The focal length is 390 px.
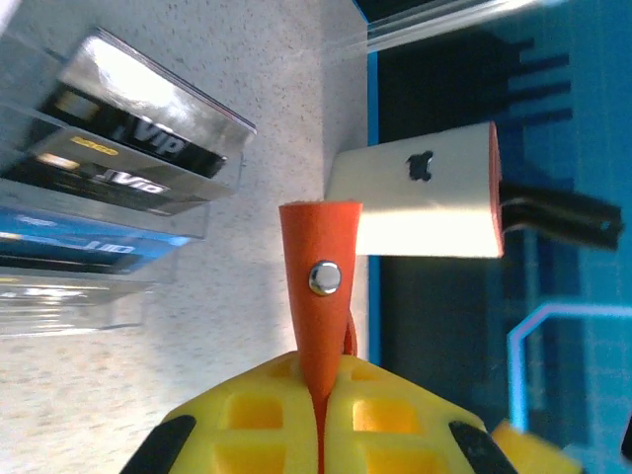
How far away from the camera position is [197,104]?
0.527 ft

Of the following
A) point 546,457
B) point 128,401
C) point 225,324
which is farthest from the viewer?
point 225,324

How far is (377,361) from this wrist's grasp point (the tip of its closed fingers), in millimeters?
622

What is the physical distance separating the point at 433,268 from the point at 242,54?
45.6 centimetres

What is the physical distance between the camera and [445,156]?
0.442 metres

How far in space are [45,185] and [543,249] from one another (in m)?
0.616

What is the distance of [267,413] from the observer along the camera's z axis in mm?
71

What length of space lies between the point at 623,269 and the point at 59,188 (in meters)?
0.645

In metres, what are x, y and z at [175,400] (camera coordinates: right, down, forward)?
(-0.103, 0.120, 0.279)

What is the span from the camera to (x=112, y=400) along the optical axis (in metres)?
0.237

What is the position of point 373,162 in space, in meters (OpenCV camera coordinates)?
(0.074, -0.094, 0.491)

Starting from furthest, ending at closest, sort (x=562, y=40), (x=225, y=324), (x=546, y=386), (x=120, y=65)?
1. (x=562, y=40)
2. (x=546, y=386)
3. (x=225, y=324)
4. (x=120, y=65)

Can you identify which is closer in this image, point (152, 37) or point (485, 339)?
point (152, 37)

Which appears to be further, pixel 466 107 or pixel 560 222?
pixel 466 107

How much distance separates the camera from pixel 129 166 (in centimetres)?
15.9

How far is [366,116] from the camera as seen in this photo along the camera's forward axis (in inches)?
25.56

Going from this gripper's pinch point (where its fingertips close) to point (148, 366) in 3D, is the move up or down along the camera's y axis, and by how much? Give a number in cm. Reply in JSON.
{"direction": "down", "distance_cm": 5.5}

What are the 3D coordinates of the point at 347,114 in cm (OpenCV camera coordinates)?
(4.7, -18.4, 57.9)

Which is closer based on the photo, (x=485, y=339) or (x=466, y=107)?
(x=485, y=339)

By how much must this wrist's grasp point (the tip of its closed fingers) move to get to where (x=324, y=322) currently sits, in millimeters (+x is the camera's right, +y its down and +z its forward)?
(0, -18, -21)

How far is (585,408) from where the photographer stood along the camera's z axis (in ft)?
1.723

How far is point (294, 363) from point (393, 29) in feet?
2.475

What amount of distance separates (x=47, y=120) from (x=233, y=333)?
9.67 inches

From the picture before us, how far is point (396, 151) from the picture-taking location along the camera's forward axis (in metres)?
0.481

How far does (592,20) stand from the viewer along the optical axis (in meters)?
0.576

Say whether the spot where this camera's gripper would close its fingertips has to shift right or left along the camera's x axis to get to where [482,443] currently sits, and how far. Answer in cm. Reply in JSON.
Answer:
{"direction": "right", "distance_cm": 2.3}

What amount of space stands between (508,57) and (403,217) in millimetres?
395
